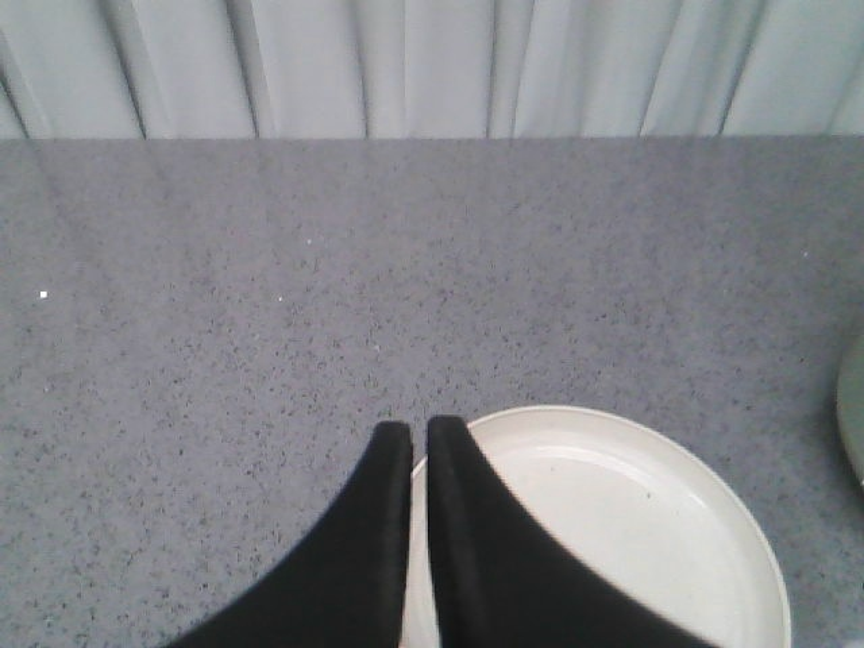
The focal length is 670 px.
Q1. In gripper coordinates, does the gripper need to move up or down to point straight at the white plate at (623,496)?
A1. Down.

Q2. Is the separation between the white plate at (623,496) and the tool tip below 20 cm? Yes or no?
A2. No.

